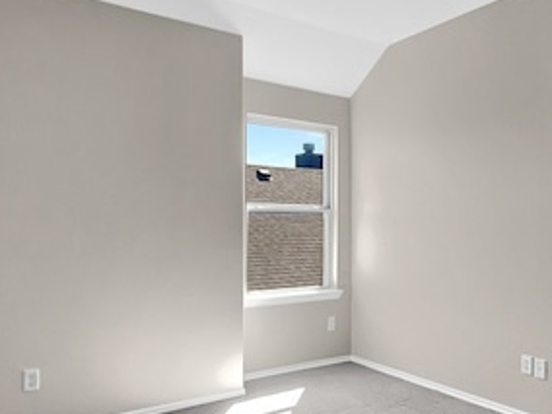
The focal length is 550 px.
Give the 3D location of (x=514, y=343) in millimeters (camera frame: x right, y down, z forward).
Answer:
(1507, 857, 3233)

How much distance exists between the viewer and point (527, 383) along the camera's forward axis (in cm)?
315

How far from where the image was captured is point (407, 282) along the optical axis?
4100 millimetres

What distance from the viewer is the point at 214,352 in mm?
3784

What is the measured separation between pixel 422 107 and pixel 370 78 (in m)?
0.71

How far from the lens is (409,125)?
13.6 feet

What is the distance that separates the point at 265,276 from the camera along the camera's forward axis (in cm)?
448

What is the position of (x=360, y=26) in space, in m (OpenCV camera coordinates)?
(0.64, -1.32, 3.97)

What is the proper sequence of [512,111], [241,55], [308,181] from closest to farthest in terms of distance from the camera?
[512,111] < [241,55] < [308,181]

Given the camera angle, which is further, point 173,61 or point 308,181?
point 308,181

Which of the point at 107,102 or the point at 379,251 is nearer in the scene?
the point at 107,102

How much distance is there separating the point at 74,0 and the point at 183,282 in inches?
71.1

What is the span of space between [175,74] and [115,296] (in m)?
1.46

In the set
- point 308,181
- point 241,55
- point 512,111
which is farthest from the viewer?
point 308,181

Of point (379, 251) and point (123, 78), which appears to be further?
point (379, 251)

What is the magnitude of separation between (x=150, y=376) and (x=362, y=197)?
2.19 metres

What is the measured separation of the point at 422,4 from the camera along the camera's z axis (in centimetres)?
357

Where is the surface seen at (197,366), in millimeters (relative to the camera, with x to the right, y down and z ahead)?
(-496, 1066, 3716)

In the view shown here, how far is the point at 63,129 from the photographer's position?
334 cm

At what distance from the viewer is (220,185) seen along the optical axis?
12.6ft

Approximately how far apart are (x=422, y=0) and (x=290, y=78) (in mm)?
1272

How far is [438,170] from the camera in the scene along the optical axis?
3.85 m

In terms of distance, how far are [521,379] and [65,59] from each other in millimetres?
3331
